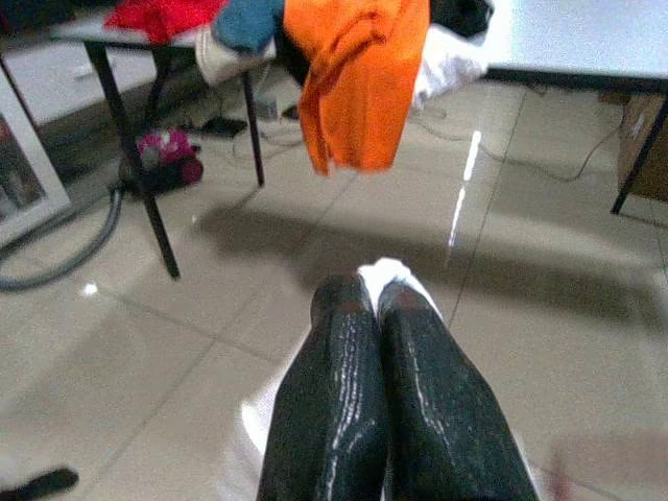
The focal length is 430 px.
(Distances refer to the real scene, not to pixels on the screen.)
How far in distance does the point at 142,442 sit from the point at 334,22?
885 mm

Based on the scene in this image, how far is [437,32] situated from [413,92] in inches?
3.85

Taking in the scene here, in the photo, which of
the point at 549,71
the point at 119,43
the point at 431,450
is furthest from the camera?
the point at 119,43

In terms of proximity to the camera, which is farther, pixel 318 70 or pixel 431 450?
pixel 318 70

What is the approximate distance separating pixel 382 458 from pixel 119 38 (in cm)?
95.8

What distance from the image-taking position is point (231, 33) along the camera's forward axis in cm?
68.1

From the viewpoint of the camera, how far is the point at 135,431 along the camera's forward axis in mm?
902

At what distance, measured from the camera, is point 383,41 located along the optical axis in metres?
0.619

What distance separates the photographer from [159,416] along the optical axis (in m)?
0.925

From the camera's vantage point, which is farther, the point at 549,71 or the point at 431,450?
the point at 549,71

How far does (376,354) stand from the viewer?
6.8 cm

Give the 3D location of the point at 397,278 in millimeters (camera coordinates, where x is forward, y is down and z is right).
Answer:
(96, 6, 14)

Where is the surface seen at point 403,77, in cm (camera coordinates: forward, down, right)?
(62.2, -25.8, 9.9)

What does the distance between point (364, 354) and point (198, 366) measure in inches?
41.14

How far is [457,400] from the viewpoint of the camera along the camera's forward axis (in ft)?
0.200

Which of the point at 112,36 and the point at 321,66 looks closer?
the point at 321,66

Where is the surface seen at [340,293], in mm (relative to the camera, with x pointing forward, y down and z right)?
(84, 8, 1)

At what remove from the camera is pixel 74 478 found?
2.709 feet

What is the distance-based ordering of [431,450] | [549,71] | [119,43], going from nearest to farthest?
[431,450], [549,71], [119,43]

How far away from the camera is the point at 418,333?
0.070 m

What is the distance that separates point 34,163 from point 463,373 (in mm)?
1598

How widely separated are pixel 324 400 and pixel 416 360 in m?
0.016

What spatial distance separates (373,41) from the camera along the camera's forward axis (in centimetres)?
61.9
